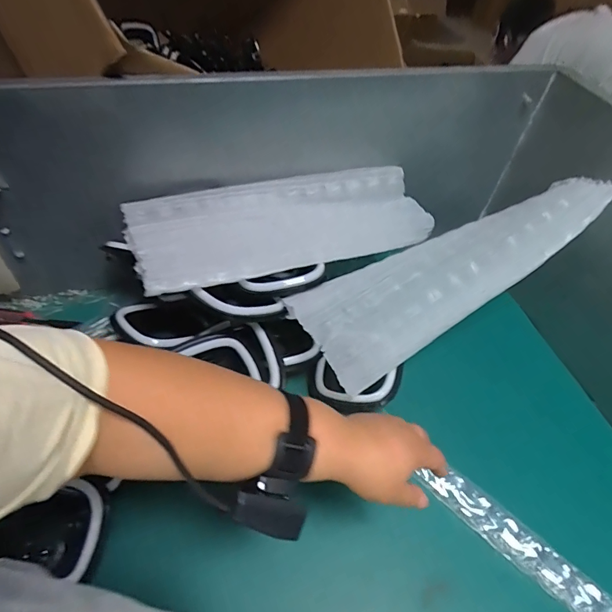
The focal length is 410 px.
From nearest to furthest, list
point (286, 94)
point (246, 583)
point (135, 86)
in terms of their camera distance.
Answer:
point (246, 583) → point (135, 86) → point (286, 94)

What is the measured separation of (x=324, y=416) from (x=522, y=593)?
371 millimetres

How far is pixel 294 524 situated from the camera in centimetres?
32.6

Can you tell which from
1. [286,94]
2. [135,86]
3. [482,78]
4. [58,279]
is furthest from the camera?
[58,279]

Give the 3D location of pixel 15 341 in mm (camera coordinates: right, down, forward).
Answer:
(-164, 20, 229)

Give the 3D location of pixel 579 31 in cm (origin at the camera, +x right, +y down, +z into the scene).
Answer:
(76.0, -76.3, 119.5)

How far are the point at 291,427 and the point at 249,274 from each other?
270 mm

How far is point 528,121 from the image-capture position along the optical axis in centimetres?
68.3

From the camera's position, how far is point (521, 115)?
674mm

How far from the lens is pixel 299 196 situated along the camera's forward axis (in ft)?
2.079

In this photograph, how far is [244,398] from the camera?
1.017ft

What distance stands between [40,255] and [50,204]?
0.290ft

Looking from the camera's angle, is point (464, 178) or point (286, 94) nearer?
point (286, 94)

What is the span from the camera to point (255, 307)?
53.2 cm

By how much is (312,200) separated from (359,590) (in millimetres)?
521

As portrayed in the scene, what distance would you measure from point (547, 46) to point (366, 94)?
40.01 inches

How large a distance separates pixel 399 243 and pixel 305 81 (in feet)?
0.848

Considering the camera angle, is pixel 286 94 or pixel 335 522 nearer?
pixel 335 522

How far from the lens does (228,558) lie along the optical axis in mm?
457

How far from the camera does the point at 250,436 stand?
0.305 metres

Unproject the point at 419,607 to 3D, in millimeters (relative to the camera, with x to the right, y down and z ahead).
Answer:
(131, 348, 467)

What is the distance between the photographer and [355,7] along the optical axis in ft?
3.401

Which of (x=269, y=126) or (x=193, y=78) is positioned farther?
(x=269, y=126)
